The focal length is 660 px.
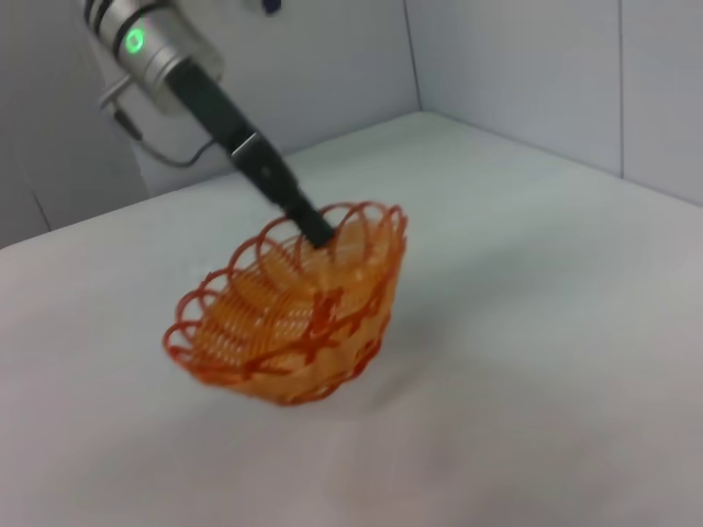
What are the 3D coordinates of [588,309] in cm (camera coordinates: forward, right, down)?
(46.0, 15.8, 3.0)

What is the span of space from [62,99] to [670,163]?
3.027 ft

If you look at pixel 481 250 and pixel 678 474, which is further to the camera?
pixel 481 250

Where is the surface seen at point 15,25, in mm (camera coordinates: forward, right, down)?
(1021, -522, -365)

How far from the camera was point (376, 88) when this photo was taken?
0.920m

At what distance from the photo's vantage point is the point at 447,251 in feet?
1.874

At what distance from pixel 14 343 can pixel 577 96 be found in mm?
562

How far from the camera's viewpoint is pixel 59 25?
103.6 cm

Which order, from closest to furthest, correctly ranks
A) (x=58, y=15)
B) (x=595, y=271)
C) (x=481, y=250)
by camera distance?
(x=595, y=271), (x=481, y=250), (x=58, y=15)

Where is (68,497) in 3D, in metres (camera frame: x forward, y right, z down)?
(0.401, -0.173, 0.139)

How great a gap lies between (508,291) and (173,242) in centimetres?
37.7

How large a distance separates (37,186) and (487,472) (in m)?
1.009

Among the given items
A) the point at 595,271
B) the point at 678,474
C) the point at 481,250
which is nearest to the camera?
the point at 678,474

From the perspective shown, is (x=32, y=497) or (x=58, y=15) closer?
(x=32, y=497)

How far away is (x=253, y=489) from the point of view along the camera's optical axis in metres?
0.377

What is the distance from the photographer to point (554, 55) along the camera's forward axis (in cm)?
65.7

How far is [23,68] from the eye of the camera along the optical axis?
1047 mm

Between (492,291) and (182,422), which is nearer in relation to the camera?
(182,422)

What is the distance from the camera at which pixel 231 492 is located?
379mm

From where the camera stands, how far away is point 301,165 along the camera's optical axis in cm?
84.7

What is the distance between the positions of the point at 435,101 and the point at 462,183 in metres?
0.259

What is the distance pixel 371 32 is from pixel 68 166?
57.7 cm

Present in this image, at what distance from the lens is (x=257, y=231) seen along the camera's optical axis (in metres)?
0.691
